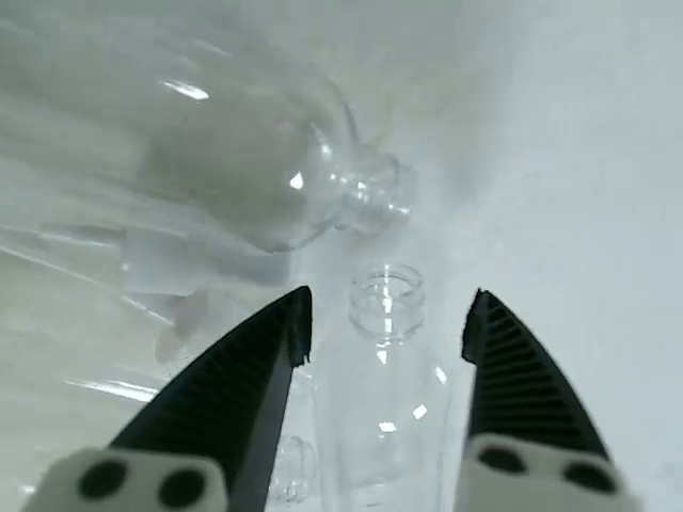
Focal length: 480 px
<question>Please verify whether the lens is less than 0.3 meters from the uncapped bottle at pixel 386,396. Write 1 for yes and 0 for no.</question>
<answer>1</answer>
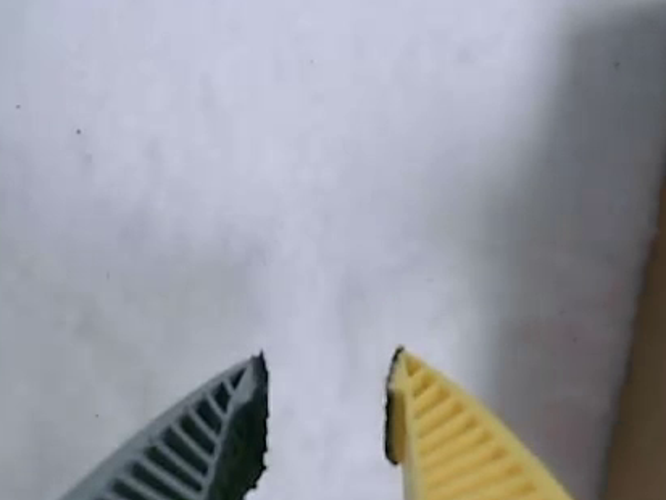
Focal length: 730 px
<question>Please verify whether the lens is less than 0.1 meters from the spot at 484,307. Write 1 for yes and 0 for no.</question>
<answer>0</answer>
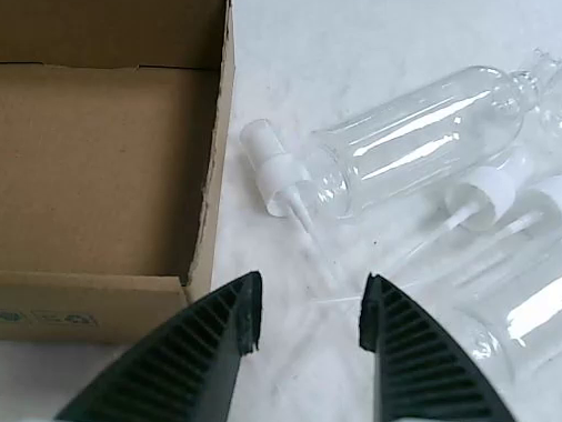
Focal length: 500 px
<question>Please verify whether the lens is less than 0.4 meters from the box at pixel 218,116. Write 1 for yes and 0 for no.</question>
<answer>1</answer>
